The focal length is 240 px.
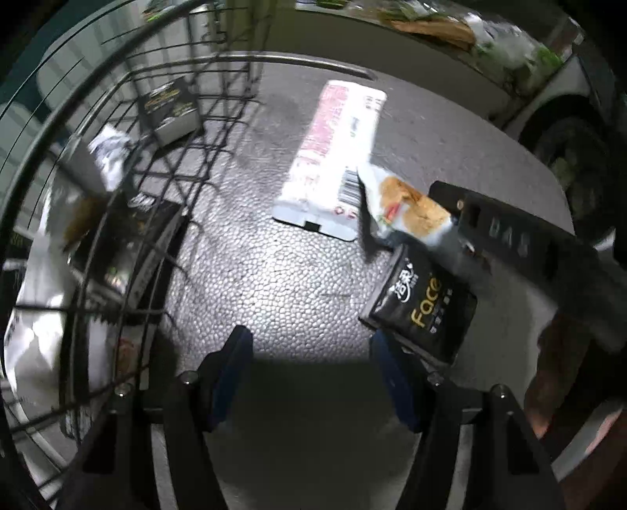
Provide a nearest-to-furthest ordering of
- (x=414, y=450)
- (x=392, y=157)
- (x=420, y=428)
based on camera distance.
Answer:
(x=420, y=428), (x=414, y=450), (x=392, y=157)

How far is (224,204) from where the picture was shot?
147mm

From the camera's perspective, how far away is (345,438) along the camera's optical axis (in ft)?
0.401

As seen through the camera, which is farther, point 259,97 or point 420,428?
point 259,97

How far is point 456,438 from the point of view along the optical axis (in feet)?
0.151

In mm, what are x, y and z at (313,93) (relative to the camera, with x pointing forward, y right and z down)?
(178, 2, -157)

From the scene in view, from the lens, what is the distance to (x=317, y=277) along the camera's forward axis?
0.470ft

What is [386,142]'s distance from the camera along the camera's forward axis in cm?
17.3

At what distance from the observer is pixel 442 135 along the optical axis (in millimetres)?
185

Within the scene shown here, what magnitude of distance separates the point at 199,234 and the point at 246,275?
0.041 m

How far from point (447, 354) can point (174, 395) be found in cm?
14.9

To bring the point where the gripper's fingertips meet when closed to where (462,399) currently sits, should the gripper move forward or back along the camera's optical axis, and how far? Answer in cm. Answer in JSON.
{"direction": "back", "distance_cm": 6.8}

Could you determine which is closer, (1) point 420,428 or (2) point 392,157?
(1) point 420,428

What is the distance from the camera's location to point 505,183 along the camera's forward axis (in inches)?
7.29

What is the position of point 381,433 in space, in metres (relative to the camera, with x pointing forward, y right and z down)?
(0.125, 0.046, 0.108)

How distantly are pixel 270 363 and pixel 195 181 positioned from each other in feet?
0.425

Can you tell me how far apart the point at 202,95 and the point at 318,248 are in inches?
7.20

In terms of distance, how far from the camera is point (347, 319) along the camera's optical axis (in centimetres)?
13.9

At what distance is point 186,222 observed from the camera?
0.463 ft

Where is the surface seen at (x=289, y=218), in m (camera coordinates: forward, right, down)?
(0.149, -0.013, -0.031)

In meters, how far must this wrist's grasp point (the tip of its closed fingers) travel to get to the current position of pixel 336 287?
0.030

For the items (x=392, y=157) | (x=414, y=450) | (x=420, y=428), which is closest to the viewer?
(x=420, y=428)

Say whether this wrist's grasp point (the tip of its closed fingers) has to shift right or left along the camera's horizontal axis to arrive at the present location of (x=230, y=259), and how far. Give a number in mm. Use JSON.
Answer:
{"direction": "left", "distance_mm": 48}

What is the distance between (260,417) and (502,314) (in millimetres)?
199

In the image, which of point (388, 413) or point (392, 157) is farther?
point (392, 157)

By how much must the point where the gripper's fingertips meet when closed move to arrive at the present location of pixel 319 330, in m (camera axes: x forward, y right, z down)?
(0.006, 0.006, 0.002)

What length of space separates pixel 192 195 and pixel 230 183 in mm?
28
